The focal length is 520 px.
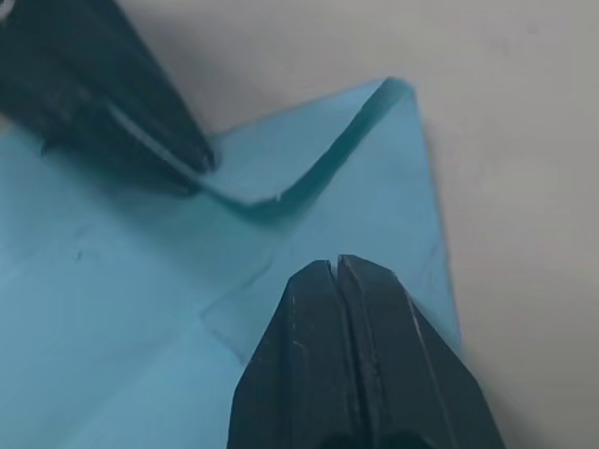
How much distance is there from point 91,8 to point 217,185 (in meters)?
0.044

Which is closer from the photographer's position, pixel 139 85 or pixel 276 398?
pixel 276 398

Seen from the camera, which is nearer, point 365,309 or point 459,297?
point 365,309

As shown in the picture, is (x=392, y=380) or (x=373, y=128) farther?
(x=373, y=128)

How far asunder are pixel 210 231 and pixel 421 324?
0.057 meters

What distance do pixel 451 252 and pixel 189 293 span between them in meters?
0.054

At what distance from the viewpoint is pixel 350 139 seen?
115 mm

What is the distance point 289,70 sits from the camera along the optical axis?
0.135m

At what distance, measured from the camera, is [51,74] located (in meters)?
0.100

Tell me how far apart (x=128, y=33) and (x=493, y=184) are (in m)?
0.082

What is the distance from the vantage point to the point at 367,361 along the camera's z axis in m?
0.066

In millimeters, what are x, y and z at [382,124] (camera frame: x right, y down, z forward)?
(19, -23, 116)

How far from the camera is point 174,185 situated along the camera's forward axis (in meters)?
0.114

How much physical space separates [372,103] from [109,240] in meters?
0.069

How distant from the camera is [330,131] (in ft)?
0.385

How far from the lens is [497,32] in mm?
128

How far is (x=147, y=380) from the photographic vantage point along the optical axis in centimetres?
9.9

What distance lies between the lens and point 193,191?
0.115 metres

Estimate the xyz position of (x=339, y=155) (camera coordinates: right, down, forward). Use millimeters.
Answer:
(9, -15, 115)

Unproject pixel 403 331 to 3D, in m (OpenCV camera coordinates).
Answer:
(0.014, 0.014, 0.068)

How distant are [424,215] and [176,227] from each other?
55 mm
